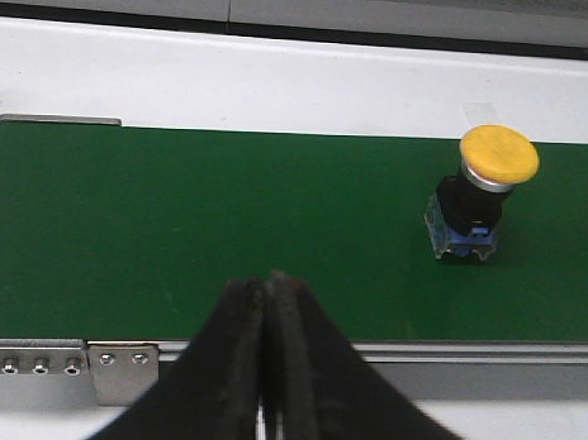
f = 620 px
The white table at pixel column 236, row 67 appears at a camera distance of 54.5 centimeters.
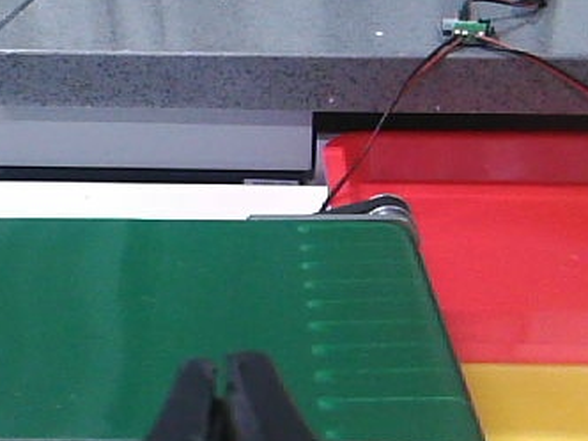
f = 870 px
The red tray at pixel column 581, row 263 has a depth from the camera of 51.2 centimeters.
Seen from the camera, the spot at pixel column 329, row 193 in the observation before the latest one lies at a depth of 37.9 centimeters.
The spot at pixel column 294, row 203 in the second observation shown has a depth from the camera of 57.5 centimeters.
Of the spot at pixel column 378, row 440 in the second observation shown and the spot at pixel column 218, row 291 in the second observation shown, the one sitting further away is the spot at pixel column 218, row 291 in the second observation shown.
